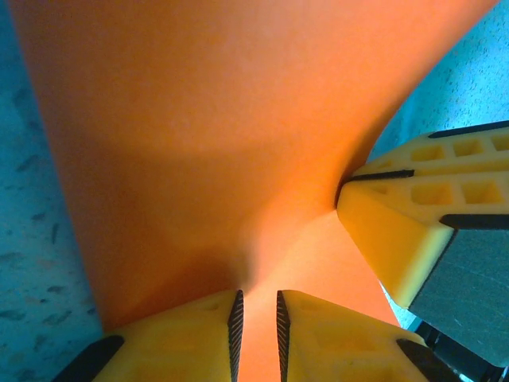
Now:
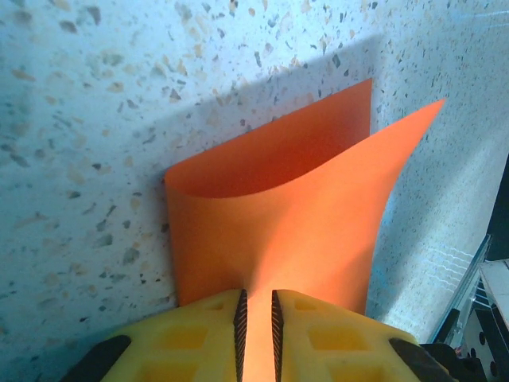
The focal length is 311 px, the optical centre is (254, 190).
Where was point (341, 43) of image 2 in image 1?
out of view
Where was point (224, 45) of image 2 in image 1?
out of view
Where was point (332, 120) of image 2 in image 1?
out of view
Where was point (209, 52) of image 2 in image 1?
out of view
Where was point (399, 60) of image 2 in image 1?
out of view
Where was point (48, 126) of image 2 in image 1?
out of view
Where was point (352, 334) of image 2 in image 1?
on the gripper
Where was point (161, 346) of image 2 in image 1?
on the gripper
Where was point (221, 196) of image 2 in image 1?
moved
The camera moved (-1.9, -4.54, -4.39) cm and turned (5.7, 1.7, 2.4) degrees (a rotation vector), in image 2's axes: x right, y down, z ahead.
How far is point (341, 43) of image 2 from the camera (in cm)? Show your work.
Same point in image 1: out of view, so can't triangulate
Depth ≈ 9.9 cm
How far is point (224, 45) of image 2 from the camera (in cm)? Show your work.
Same point in image 1: out of view, so can't triangulate
Depth ≈ 6.9 cm
